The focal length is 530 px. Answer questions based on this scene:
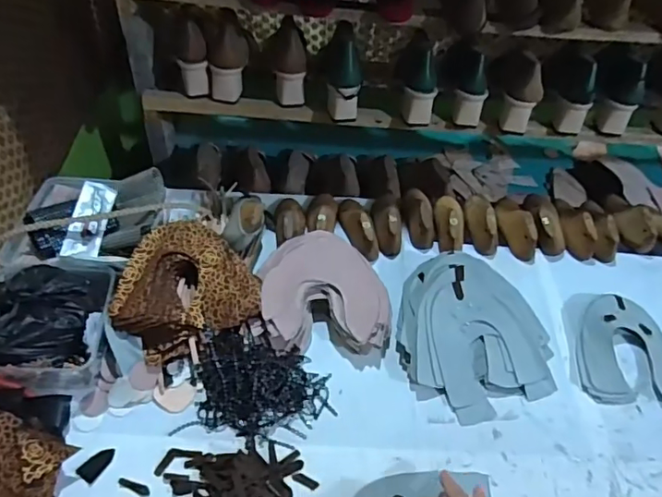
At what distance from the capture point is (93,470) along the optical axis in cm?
62.0

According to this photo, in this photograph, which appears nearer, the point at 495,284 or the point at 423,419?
the point at 423,419

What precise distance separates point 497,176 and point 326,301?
27.21 inches

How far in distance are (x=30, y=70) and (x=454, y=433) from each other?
0.912 meters

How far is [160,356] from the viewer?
696mm

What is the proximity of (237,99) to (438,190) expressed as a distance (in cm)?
42.6

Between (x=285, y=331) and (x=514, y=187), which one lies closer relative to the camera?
(x=285, y=331)

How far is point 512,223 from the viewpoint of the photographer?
90.7cm

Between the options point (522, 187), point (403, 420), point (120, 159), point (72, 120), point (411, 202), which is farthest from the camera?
point (120, 159)

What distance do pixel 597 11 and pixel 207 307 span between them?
75.2 centimetres

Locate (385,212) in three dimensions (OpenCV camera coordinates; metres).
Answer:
(0.093, -0.062, 0.899)

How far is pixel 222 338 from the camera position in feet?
2.359

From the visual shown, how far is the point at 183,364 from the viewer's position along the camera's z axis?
0.710 metres

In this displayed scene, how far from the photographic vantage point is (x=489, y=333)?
2.462ft

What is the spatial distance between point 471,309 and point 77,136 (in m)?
0.916

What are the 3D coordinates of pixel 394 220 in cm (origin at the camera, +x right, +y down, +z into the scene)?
(10.5, -4.7, 87.3)

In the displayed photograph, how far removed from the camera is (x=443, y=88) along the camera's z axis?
1060mm

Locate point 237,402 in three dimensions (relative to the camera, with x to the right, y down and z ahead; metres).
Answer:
(-0.118, 0.194, 0.666)

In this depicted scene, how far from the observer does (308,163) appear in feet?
3.814

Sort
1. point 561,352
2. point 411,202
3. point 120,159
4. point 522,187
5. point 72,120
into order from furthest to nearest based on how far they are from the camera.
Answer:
point 120,159, point 522,187, point 72,120, point 411,202, point 561,352

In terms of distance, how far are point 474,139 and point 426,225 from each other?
0.569 metres

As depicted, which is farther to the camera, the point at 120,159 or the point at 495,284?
the point at 120,159

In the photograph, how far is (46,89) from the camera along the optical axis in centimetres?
97.4
